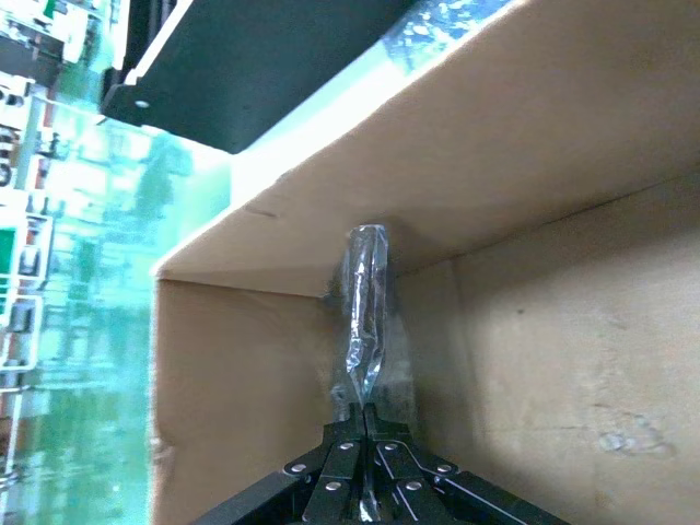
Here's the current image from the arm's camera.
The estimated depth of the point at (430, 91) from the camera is 0.139 m.
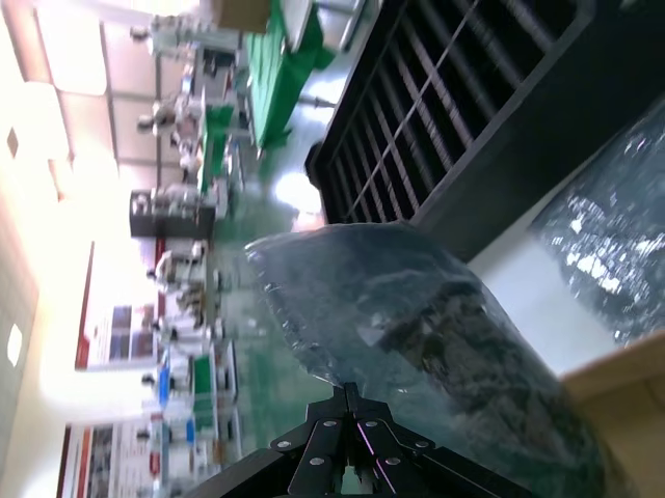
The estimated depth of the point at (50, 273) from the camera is 7.846 m.
